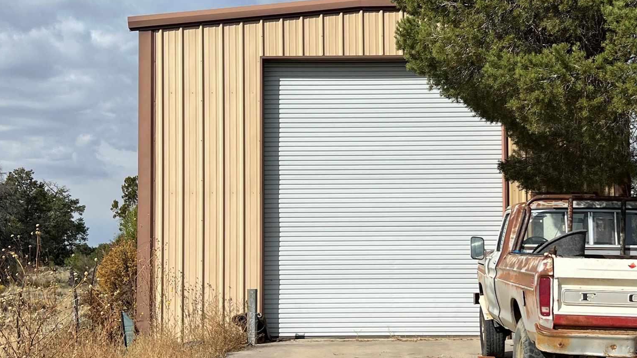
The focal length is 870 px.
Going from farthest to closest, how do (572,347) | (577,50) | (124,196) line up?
(124,196) → (577,50) → (572,347)

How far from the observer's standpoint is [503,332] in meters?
11.1

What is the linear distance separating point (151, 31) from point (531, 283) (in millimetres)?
9755

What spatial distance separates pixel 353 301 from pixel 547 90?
743 cm

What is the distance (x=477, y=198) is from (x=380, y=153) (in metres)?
1.88

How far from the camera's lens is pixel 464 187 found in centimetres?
1529

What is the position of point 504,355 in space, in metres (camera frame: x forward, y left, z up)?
(11.48, -2.48, -2.36)

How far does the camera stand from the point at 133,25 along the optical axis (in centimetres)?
1497

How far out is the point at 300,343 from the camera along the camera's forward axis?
46.8 feet

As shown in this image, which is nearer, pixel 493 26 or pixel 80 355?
pixel 80 355

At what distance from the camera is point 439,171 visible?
15314 millimetres

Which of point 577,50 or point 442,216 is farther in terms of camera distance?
point 442,216

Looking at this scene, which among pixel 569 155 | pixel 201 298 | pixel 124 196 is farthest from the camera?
pixel 124 196

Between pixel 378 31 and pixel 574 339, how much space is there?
9169mm

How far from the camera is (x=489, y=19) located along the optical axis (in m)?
9.44

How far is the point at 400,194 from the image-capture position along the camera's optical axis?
15.3m

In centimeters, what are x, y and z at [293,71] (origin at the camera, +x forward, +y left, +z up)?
(1531, 42, 188)

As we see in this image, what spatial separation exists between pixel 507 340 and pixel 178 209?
19.5ft

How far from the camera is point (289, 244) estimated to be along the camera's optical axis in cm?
1517

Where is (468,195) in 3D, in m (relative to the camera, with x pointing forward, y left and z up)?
(15.27, -2.65, -0.29)

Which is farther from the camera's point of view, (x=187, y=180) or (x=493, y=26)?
(x=187, y=180)

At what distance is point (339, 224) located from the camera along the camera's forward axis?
15.3 metres

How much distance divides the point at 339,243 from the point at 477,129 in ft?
10.4
